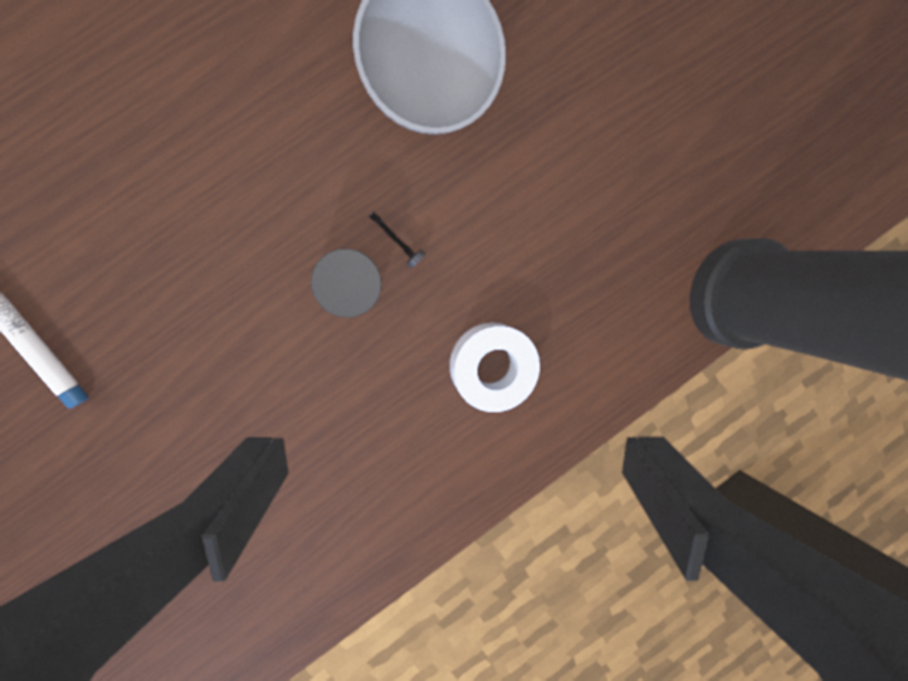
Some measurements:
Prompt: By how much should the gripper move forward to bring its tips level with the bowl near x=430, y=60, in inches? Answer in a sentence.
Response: The along-axis distance from the fingertips to the bowl near x=430, y=60 works out to 9.3 inches.

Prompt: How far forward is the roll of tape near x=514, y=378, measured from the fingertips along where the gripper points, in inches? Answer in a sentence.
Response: The gripper's remaining advance to be level with the roll of tape near x=514, y=378 is 8.2 inches.

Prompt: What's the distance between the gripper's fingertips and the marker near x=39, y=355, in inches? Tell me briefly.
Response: Distance from the fingertips to the marker near x=39, y=355: 11.9 inches.

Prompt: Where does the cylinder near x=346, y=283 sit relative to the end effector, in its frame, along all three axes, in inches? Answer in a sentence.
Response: I can touch the cylinder near x=346, y=283 with my fingertips by moving 2.7 inches to the left, 0.3 inches up and 7.1 inches forward.

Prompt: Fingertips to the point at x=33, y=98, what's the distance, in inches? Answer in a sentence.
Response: From the fingertips, the distance to the point at x=33, y=98 comes to 13.0 inches.

